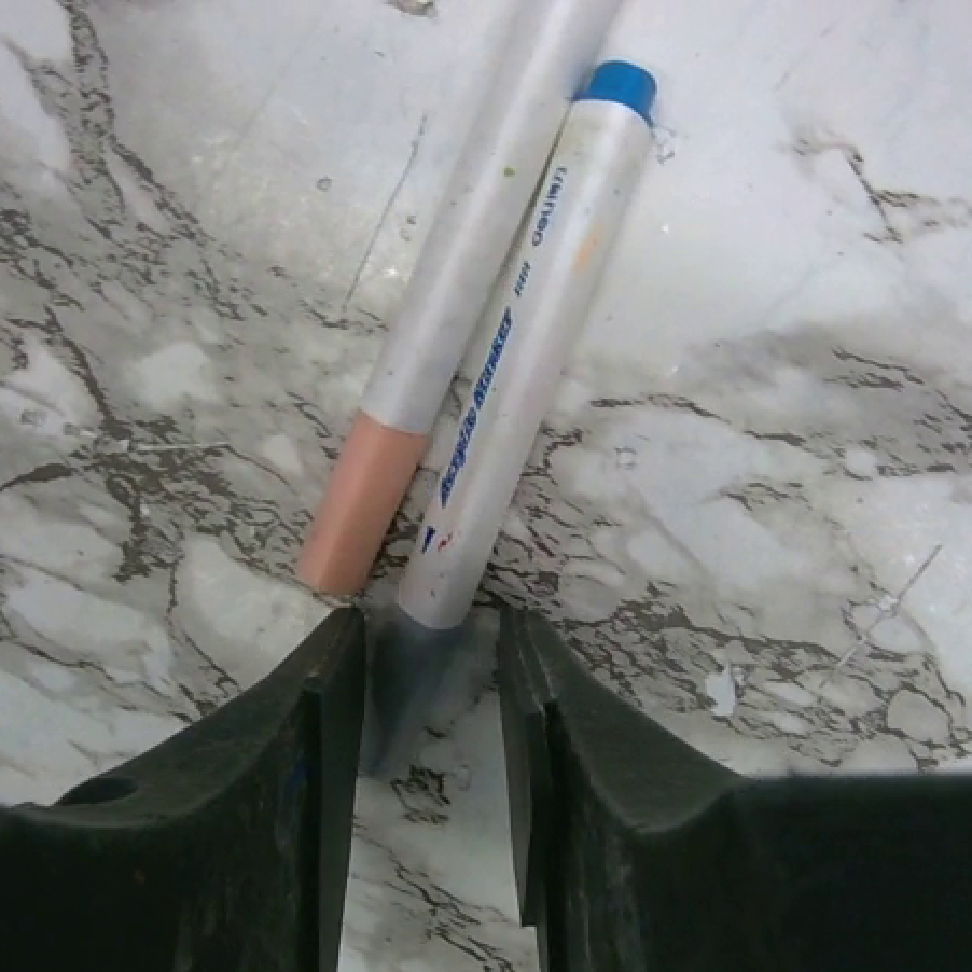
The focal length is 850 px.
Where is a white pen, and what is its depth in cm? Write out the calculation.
Position in the image: (542, 300)
Opposite edges: (375, 726), (635, 66)
Size in the image = √((635 - 375)² + (726 - 66)²) = 709 px
True size ≈ 11.6 cm
Distance = focal length · true size / size in the image = 850 · 11.6 / 709 = 13.9 cm
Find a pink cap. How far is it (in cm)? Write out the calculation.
Position in the image: (378, 462)
Opposite edges: (325, 591), (392, 428)
Size in the image = √((392 - 325)² + (591 - 428)²) = 176 px
True size ≈ 3.0 cm
Distance = focal length · true size / size in the image = 850 · 3.0 / 176 = 14.5 cm
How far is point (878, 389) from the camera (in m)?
0.141
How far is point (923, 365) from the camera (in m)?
0.140
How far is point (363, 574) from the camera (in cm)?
14.5
